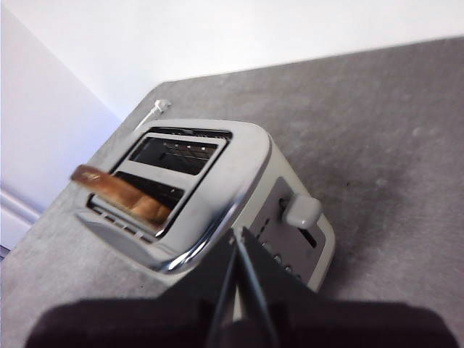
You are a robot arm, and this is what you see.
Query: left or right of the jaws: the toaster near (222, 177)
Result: left
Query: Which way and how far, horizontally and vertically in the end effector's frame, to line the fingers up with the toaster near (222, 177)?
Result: 1.2 cm to the left, 2.4 cm down
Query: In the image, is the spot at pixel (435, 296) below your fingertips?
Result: yes
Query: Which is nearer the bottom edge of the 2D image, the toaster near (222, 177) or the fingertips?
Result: the fingertips
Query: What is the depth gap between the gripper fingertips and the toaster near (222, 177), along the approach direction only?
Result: 13.2 cm
